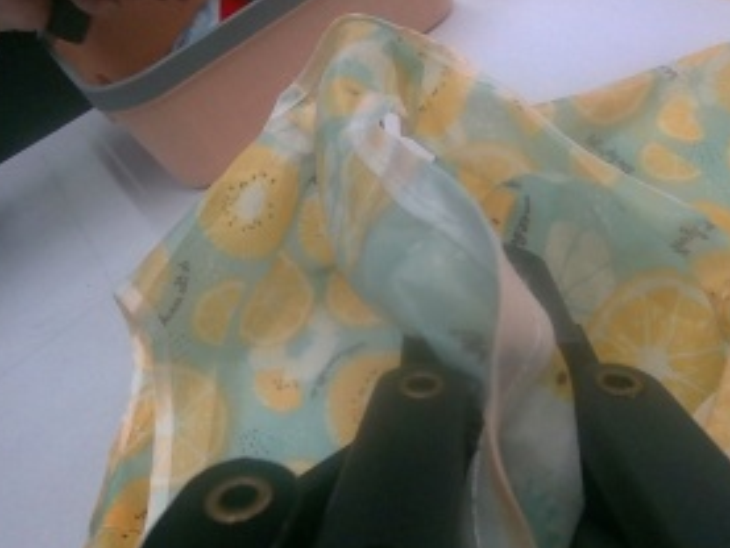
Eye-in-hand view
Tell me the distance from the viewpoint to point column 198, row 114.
35.2 cm.
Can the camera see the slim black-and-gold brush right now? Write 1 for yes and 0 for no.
0
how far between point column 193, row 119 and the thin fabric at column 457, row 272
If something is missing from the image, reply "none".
Somewhere around 30.2 cm.
